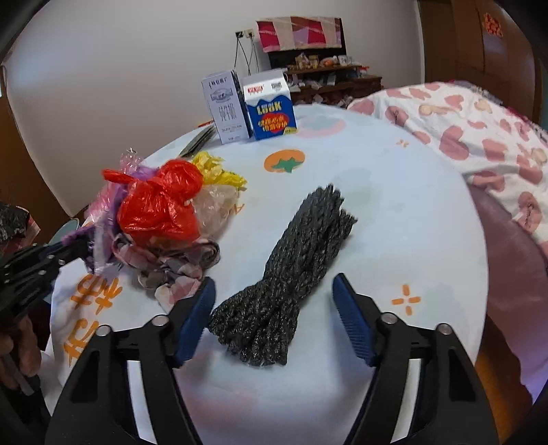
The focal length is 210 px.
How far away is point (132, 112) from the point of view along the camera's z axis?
144.2cm

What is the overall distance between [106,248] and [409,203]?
0.951 ft

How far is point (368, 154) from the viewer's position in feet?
0.75

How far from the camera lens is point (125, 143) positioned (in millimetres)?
1589

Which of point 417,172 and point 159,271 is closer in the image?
point 159,271

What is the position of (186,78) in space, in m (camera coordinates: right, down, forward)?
(-0.776, -1.332, 1.471)

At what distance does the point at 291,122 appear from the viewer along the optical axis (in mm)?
316

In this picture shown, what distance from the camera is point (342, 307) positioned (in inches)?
3.84

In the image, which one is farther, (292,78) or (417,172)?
(292,78)

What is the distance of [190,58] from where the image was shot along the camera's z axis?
1.36 metres

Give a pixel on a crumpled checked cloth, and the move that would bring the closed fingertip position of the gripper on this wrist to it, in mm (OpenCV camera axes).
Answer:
(178, 267), offset (-70, -4, 16)

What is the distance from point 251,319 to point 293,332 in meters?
0.03

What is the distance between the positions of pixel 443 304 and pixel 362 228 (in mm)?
89

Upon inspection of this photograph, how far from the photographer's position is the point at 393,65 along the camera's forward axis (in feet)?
6.72

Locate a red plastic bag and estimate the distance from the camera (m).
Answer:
(161, 205), 0.140 m

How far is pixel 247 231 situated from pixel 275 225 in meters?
0.03

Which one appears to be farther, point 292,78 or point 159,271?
point 292,78

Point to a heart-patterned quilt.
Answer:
(480,137)

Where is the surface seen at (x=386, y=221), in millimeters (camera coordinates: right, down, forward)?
(96, -2, 158)

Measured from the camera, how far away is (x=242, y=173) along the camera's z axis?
0.27m
